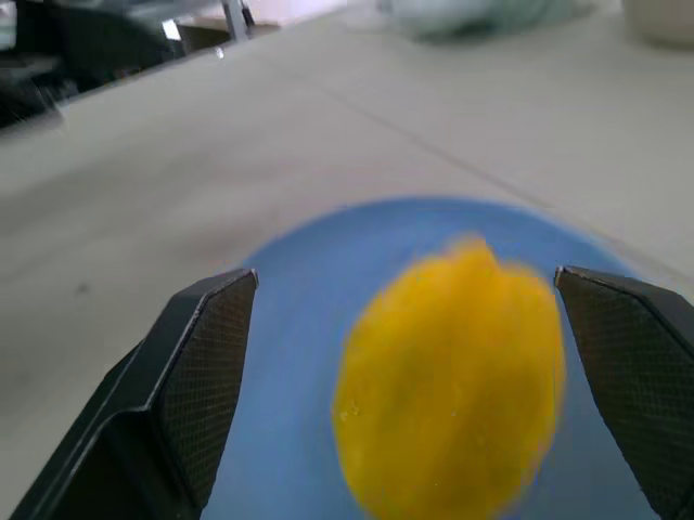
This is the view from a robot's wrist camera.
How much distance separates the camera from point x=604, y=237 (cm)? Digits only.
21.1
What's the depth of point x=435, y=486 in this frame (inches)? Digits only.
4.2
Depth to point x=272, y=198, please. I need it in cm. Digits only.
29.4
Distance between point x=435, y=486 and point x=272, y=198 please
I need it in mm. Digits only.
224
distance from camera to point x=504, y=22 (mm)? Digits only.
443
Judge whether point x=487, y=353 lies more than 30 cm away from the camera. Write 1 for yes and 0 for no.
0
